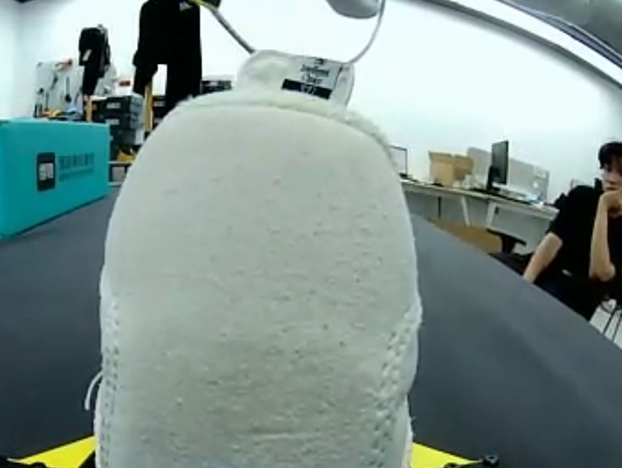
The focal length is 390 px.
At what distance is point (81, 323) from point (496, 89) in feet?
12.850

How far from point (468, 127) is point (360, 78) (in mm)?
1080

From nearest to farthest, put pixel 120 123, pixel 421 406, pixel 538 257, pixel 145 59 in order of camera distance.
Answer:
pixel 421 406
pixel 538 257
pixel 145 59
pixel 120 123

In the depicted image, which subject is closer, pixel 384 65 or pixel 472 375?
pixel 472 375

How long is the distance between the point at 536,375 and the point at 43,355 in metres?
0.315

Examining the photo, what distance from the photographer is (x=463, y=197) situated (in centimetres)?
300.7

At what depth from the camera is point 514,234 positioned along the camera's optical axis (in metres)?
3.218

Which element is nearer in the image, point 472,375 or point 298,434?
point 298,434

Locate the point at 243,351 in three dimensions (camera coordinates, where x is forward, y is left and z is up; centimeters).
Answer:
(5.3, 0.9, -1.7)

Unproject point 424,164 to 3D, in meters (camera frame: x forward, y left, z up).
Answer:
(3.320, -1.016, 0.634)

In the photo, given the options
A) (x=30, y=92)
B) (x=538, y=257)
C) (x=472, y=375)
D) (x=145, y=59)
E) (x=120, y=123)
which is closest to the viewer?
(x=472, y=375)

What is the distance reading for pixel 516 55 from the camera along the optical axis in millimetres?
3220

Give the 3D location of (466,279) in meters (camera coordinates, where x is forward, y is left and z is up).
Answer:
(0.418, -0.180, -0.046)

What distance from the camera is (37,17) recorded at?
2731mm

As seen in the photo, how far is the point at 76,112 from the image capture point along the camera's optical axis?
2.873 m

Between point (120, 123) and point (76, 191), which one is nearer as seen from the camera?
point (76, 191)

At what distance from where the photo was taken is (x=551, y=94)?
10.860 feet

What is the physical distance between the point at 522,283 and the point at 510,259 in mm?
1214

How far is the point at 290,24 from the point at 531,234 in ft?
9.207

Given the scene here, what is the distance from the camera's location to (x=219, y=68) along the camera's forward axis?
3.021 metres

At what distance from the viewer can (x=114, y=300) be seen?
57 millimetres

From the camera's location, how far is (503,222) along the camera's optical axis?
318.8cm

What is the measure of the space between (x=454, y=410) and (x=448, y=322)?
11.9 cm
